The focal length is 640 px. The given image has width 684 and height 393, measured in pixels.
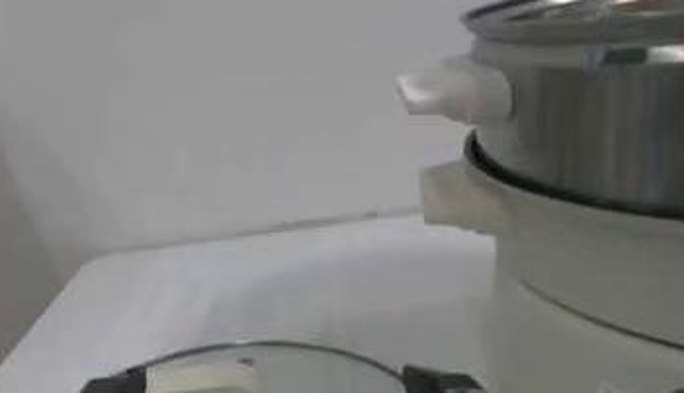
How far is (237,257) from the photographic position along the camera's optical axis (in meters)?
0.654

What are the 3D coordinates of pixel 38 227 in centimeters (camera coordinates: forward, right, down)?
(70.5, -35.5, 3.6)

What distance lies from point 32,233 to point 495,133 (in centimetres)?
58.0

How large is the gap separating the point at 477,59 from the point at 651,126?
0.103 m

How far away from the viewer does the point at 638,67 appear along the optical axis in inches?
9.72

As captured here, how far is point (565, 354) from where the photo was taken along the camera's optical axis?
316 mm

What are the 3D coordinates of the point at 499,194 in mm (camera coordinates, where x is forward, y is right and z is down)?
(322, 73, 0)

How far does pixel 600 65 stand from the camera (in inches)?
10.15

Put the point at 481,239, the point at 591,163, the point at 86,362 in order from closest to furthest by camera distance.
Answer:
the point at 591,163
the point at 86,362
the point at 481,239

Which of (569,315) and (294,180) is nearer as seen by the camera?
(569,315)

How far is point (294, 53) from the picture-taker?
66.4 cm

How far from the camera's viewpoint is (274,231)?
28.05 inches

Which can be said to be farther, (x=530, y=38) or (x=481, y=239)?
(x=481, y=239)

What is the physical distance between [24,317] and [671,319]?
0.701 meters

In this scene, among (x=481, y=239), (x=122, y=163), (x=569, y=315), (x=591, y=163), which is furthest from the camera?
(x=122, y=163)

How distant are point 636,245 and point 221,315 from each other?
35.4 centimetres

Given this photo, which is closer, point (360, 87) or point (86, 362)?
point (86, 362)

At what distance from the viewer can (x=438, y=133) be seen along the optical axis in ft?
2.282

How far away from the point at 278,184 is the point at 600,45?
48.0cm

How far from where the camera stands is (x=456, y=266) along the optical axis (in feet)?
1.888

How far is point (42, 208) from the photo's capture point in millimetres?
698

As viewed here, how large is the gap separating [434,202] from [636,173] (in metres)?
0.115

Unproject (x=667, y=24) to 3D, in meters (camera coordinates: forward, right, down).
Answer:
(0.236, 0.107, -0.057)
